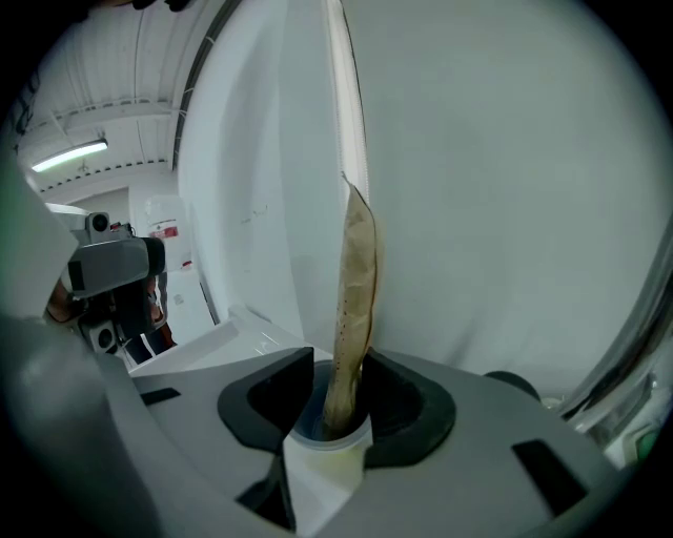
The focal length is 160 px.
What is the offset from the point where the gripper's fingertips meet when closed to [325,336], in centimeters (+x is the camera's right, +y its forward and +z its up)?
(-1.3, 15.4, -6.6)

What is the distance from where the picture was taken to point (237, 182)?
9.52 inches

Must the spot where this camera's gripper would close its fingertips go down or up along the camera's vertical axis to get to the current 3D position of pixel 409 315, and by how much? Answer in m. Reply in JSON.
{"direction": "down", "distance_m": 0.037}

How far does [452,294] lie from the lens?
0.728ft

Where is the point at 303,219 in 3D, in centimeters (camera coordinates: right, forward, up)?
(-4.5, 20.2, 6.4)

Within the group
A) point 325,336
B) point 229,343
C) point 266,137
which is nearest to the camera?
point 266,137

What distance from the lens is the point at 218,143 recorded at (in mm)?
277

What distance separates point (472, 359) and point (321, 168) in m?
0.420

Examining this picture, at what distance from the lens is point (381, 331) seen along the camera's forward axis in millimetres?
324

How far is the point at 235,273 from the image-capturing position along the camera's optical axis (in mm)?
359

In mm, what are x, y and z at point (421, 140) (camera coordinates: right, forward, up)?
(129, 187, 196)

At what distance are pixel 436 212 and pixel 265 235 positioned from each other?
0.843ft

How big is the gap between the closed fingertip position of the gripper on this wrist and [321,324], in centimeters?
15.0

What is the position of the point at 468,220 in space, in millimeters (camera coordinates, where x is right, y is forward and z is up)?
(188, 184, 68)

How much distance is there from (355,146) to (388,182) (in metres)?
0.094

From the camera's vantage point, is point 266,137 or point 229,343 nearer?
point 266,137

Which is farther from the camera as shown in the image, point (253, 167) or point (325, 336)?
point (325, 336)

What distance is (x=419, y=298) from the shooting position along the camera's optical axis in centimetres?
25.8

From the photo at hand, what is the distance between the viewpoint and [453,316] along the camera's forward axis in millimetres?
226

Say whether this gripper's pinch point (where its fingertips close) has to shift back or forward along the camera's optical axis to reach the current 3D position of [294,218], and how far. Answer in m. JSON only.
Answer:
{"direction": "forward", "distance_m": 0.084}

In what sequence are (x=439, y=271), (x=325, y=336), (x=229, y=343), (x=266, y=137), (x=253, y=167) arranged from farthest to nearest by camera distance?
(x=229, y=343) > (x=325, y=336) > (x=439, y=271) > (x=253, y=167) > (x=266, y=137)

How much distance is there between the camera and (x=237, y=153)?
0.223 m

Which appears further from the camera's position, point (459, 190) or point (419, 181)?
point (419, 181)

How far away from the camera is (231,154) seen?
0.238 meters

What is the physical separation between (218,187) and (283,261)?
315 millimetres

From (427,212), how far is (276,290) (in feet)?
0.868

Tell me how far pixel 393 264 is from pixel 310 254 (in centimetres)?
14.7
